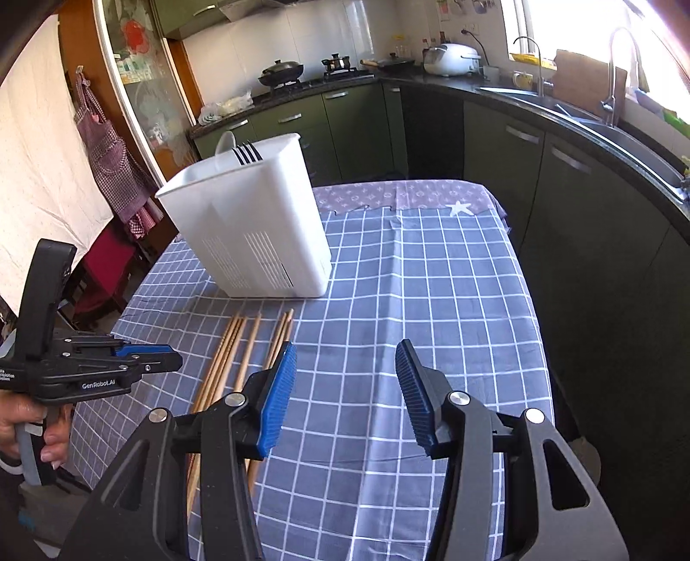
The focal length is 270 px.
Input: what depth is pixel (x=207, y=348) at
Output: roughly 263 millimeters
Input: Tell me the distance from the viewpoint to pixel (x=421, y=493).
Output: roughly 138 millimeters
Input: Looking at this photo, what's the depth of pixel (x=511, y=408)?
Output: roughly 161 millimeters
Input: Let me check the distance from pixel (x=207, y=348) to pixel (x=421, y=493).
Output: roughly 253 millimeters
